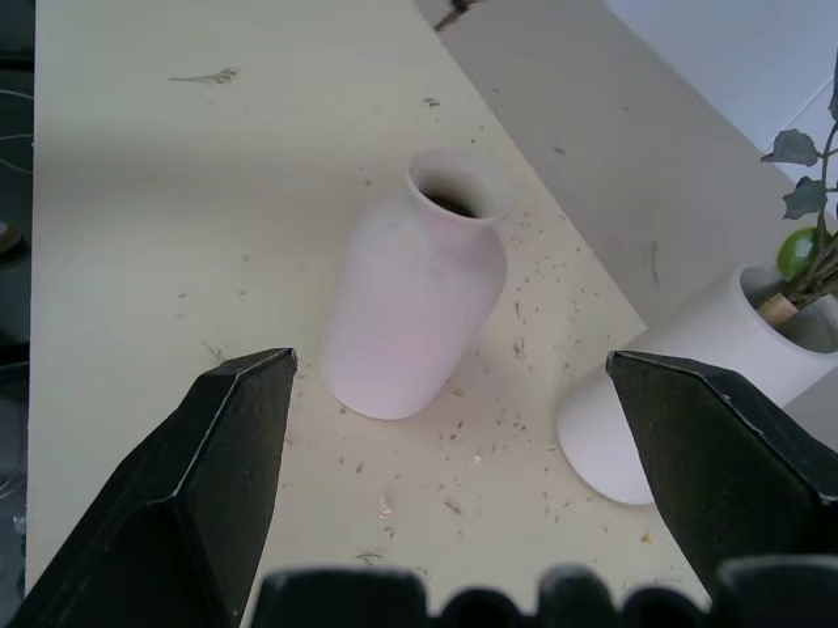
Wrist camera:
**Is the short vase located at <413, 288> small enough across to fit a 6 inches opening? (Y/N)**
Y

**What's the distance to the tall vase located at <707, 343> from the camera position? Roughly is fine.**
about 9 inches

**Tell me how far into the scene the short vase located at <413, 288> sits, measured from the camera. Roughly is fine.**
about 9 inches

